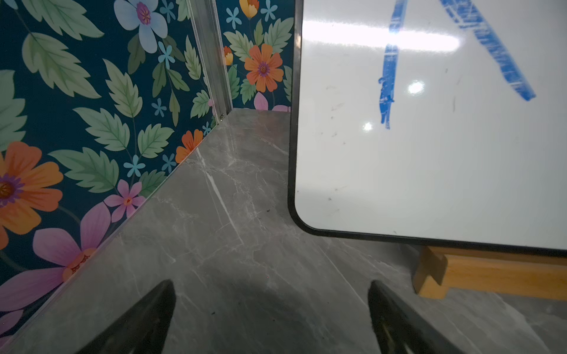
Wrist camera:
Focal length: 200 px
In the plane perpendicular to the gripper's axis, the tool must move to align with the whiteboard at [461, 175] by 120 millimeters right and 33 millimeters up.
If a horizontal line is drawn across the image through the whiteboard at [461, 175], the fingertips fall below it.
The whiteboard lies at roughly 126 millimeters from the camera.
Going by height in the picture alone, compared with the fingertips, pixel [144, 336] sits lower.
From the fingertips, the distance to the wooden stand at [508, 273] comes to 142 millimeters.
